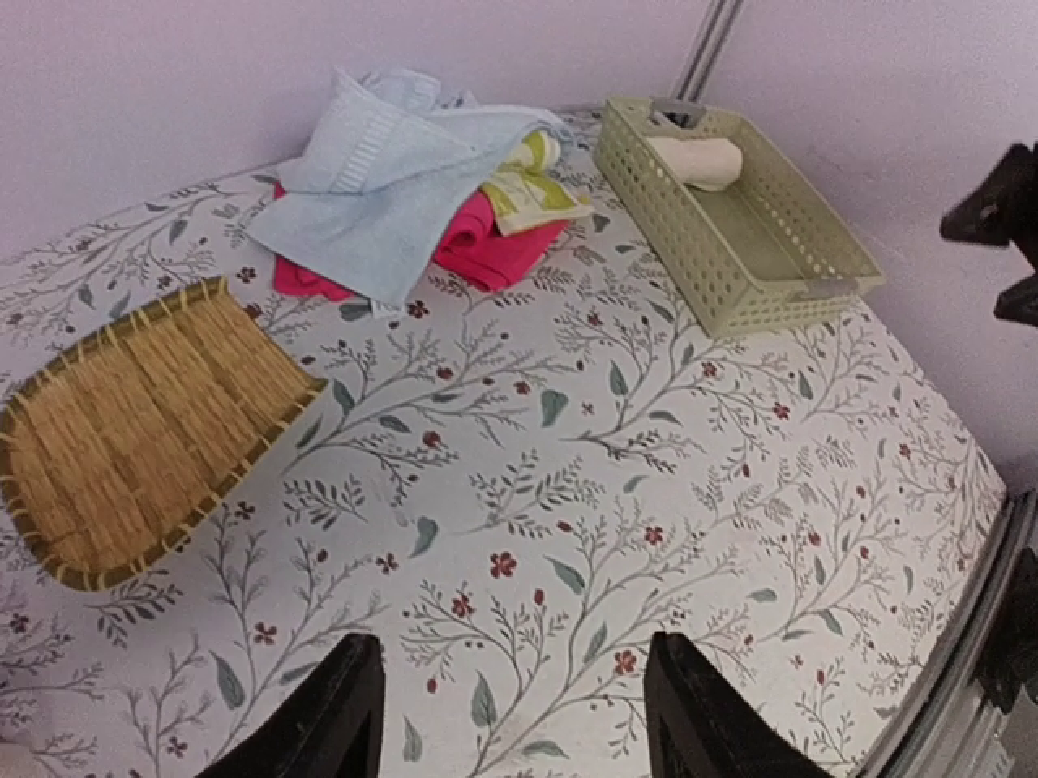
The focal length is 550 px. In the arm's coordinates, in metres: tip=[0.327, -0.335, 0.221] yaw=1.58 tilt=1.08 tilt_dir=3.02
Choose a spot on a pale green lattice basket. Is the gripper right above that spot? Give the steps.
Pale green lattice basket: pixel (763, 292)
Going straight down, the gripper lands at: (425, 699)
Offset right in the picture: about 0.235 m
Offset up in the picture: about 0.284 m
Picture right, in the arm's axes = (cos(yaw), sin(yaw)) = (cos(1.58), sin(1.58)) = (-0.009, 1.000)
Picture up, in the arm's axes = (-sin(yaw), cos(yaw)) = (-1.000, -0.009)
Move = offset right * picture right + offset up * picture up = 0.235 * (-0.009, 1.000) + 0.284 * (-1.000, -0.009) = (-0.286, 0.232) m
New position = tip + move = (0.327, -0.335) + (-0.286, 0.232) = (0.041, -0.103) m
Distance to move = sqrt((-0.286)^2 + 0.232^2) = 0.368 m
Lined up (within 0.02 m)? 0.368 >= 0.02, so no
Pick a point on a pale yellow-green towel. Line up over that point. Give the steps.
Pale yellow-green towel: pixel (536, 187)
Going straight down, the gripper lands at: (425, 699)
Offset right in the picture: about 0.057 m
Offset up in the picture: about 0.396 m
Picture right, in the arm's axes = (cos(yaw), sin(yaw)) = (cos(1.58), sin(1.58)) = (-0.009, 1.000)
Picture up, in the arm's axes = (-sin(yaw), cos(yaw)) = (-1.000, -0.009)
Move = offset right * picture right + offset up * picture up = 0.057 * (-0.009, 1.000) + 0.396 * (-1.000, -0.009) = (-0.397, 0.053) m
New position = tip + move = (0.327, -0.335) + (-0.397, 0.053) = (-0.070, -0.282) m
Distance to move = sqrt((-0.397)^2 + 0.053^2) = 0.401 m
Lined up already (within 0.02 m)? 0.401 >= 0.02, so no
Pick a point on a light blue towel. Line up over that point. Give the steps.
Light blue towel: pixel (381, 179)
Going straight down, the gripper lands at: (425, 699)
Offset right in the picture: about -0.072 m
Offset up in the picture: about 0.346 m
Picture right, in the arm's axes = (cos(yaw), sin(yaw)) = (cos(1.58), sin(1.58)) = (-0.009, 1.000)
Picture up, in the arm's axes = (-sin(yaw), cos(yaw)) = (-1.000, -0.009)
Move = offset right * picture right + offset up * picture up = -0.072 * (-0.009, 1.000) + 0.346 * (-1.000, -0.009) = (-0.345, -0.075) m
New position = tip + move = (0.327, -0.335) + (-0.345, -0.075) = (-0.018, -0.410) m
Distance to move = sqrt((-0.345)^2 + (-0.075)^2) = 0.353 m
Lined up already (within 0.02 m)? 0.353 >= 0.02, so no
